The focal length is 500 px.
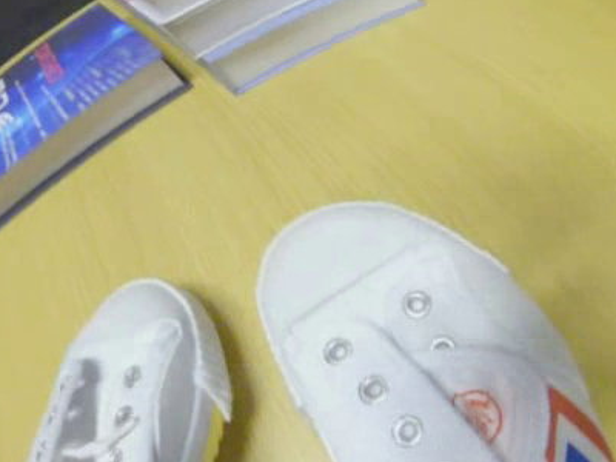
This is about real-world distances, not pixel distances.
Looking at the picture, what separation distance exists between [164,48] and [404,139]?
0.23m

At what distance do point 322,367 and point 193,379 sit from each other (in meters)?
0.05

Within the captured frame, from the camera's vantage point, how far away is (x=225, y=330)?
8.82 inches

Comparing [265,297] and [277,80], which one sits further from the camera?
[277,80]

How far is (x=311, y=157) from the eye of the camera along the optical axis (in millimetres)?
270

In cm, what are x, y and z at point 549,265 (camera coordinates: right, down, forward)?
(10.6, 0.8, 20.3)

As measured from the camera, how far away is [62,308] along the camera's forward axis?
0.867 feet

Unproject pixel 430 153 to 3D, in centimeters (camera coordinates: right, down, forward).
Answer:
(6.4, -4.7, 25.1)

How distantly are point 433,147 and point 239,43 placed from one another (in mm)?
134

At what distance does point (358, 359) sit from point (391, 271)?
3.8 centimetres

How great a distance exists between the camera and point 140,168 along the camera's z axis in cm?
30.8

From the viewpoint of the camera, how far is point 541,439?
0.13 metres

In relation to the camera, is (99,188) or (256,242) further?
(99,188)

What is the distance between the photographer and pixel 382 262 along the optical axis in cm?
18.1

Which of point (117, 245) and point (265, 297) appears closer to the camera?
point (265, 297)

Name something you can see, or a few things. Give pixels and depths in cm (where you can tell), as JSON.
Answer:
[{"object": "white canvas shoe", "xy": [125, 428]}, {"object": "blue-covered book", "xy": [33, 128], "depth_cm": 31.5}]

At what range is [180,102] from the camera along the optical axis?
33.5 centimetres

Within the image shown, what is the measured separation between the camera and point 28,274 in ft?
0.95
